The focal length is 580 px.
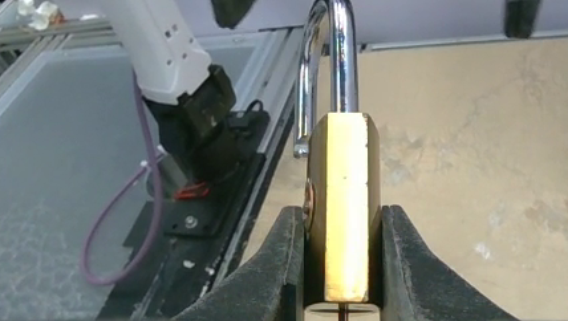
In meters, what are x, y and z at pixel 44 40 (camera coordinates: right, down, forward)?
(-0.448, -0.228, 1.144)

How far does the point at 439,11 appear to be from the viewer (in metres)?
0.794

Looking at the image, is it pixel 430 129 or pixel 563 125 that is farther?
pixel 430 129

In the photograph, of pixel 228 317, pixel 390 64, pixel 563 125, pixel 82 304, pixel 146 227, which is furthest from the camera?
pixel 390 64

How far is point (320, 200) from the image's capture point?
12.0 centimetres

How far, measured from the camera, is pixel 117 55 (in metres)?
1.018

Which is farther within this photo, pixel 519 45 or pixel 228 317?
pixel 519 45

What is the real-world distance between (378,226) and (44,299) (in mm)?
627

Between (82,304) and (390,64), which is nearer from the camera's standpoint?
(82,304)

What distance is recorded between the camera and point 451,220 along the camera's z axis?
56.2cm

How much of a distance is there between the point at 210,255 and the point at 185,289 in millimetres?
44

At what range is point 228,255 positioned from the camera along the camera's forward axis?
627 millimetres

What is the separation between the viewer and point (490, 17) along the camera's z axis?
77.8 centimetres

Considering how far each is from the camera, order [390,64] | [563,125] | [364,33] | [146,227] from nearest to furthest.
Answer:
[563,125] < [146,227] < [390,64] < [364,33]

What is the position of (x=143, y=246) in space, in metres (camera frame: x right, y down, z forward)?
(-0.150, 0.093, 0.651)

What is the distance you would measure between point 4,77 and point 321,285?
3.614ft

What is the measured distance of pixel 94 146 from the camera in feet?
2.771

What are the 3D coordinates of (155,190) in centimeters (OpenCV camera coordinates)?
(-14.5, 3.4, 69.0)

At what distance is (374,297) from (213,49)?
2.801 feet

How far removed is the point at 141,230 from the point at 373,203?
23.63 inches

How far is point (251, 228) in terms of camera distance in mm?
647

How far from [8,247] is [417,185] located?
50.7cm

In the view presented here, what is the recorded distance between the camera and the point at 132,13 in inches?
20.88
